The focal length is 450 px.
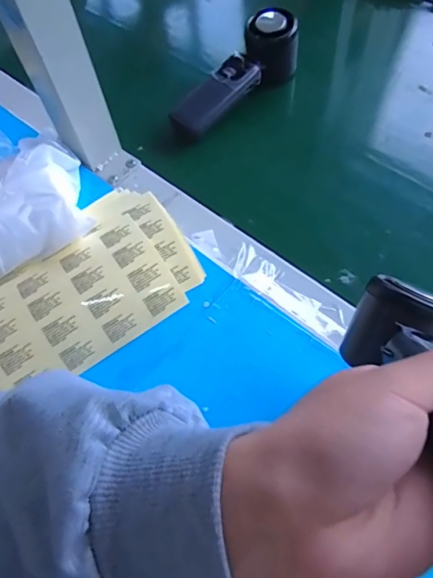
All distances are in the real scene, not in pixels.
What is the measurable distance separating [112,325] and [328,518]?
0.805 ft

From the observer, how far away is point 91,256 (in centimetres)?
35.6

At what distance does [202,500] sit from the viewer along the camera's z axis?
0.142m

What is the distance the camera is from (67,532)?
0.507ft

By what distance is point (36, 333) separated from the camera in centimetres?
33.3

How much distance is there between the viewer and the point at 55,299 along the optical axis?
1.120ft

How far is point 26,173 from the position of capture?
0.373 m

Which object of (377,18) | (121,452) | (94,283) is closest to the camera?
(121,452)

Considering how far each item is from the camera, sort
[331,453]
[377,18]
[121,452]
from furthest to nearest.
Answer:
[377,18] > [121,452] > [331,453]

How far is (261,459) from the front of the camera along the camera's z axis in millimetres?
141

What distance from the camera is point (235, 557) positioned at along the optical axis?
0.441 ft

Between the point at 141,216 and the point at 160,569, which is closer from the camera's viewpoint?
the point at 160,569

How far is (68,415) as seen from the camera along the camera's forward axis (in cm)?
17.6

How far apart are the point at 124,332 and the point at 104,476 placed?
0.618 ft

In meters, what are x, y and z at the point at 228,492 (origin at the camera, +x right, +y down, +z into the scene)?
(0.004, 0.064, 0.140)

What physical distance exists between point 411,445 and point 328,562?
4.4 cm

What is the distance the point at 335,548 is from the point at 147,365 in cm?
22.8

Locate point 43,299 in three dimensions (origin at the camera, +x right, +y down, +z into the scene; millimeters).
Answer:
(-132, 8, 341)

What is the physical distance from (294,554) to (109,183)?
0.382m

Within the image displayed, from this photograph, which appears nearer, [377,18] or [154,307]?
[154,307]

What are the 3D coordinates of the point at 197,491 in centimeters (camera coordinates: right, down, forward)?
(-0.6, 6.6, 14.4)

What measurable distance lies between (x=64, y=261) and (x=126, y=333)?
0.254 ft

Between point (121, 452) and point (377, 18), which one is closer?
point (121, 452)
